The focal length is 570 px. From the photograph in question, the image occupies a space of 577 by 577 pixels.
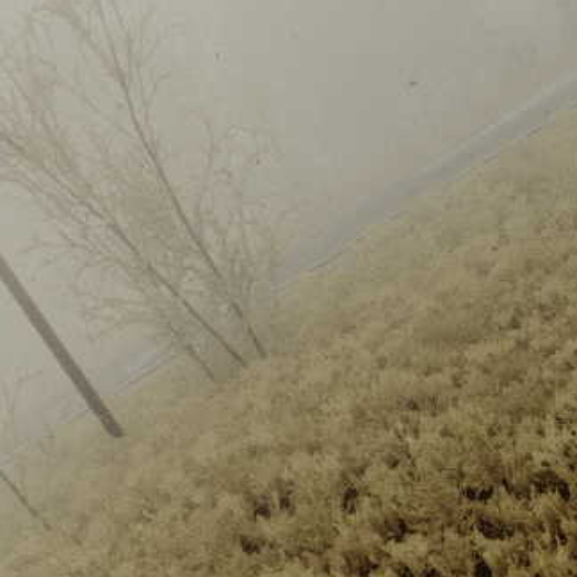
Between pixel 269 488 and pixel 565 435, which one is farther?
pixel 269 488

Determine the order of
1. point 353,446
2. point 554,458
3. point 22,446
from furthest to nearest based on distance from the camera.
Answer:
point 22,446, point 353,446, point 554,458

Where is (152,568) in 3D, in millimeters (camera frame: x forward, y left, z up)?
(6571, 1716, -3552)

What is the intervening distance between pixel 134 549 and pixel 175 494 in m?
1.06

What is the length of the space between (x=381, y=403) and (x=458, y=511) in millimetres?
2272

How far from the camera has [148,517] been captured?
7.81 m

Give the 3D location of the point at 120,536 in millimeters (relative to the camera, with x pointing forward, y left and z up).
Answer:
(7601, 2453, -3624)

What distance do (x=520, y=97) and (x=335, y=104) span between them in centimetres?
1858

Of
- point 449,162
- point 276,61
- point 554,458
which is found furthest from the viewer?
point 276,61

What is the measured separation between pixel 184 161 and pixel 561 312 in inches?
1206

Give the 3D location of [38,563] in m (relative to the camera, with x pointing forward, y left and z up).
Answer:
(8.17, 4.04, -4.43)

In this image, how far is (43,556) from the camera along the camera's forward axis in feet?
27.6

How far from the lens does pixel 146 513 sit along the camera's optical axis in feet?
25.6

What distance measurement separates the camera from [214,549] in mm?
5946

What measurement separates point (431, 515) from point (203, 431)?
221 inches

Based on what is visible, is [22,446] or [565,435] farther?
[22,446]

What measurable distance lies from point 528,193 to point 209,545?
1136cm

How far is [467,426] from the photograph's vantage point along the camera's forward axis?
5527 mm

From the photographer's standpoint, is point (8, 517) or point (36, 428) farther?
point (36, 428)

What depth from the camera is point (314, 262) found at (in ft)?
62.7

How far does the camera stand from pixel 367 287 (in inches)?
524

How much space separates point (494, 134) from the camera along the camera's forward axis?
23198mm
